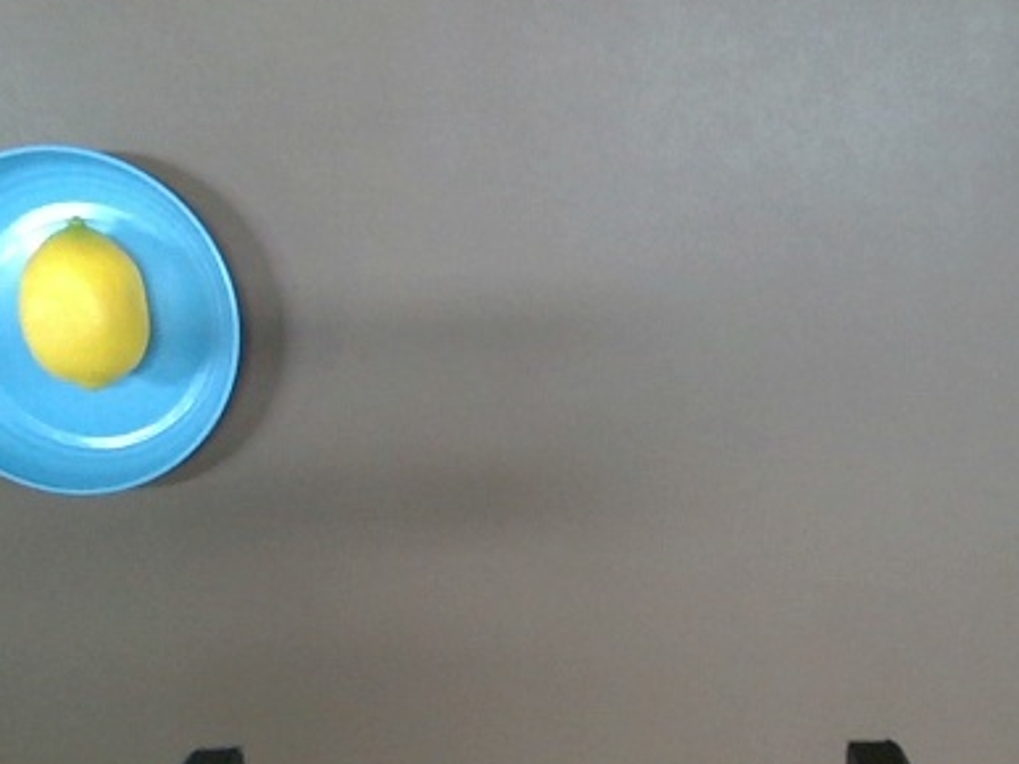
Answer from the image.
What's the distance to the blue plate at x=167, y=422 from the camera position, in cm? 59.4 cm
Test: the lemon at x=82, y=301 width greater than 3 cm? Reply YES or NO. YES
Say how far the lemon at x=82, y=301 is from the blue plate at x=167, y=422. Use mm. 93 mm
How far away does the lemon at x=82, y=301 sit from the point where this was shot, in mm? 530 mm
